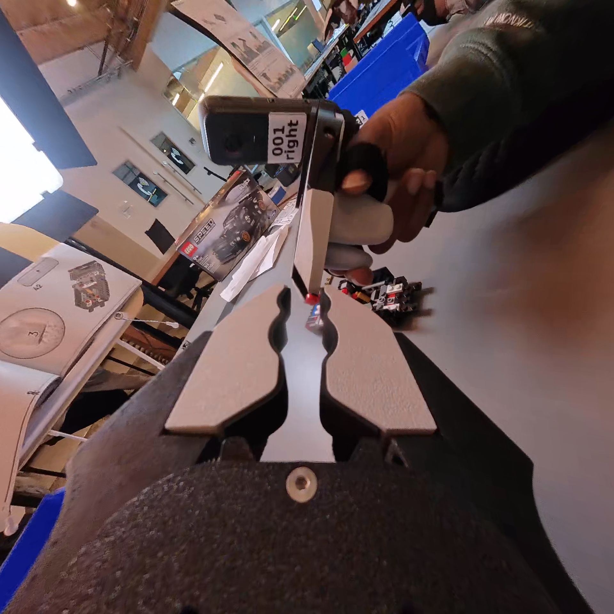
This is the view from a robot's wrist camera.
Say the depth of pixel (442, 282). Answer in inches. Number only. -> 9.2
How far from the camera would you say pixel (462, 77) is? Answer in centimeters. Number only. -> 17.1
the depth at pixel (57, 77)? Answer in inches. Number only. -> 150.1
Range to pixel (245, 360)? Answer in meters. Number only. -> 0.081
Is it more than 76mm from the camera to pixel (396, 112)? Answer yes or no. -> yes
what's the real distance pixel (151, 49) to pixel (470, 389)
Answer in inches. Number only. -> 286.5
